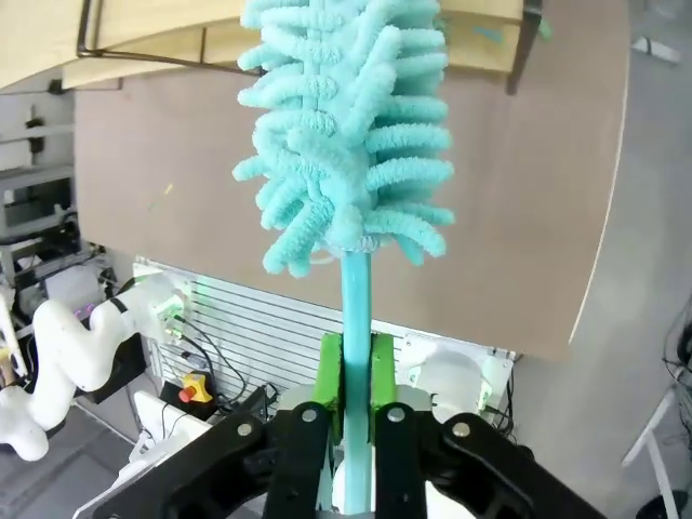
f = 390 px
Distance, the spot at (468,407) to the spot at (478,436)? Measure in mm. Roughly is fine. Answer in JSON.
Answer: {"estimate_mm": 641}
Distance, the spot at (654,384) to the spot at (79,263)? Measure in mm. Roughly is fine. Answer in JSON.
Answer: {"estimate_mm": 3241}
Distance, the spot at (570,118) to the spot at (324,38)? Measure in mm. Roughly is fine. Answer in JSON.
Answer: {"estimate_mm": 500}
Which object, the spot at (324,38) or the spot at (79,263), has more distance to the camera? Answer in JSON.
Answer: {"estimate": "spot at (79,263)"}
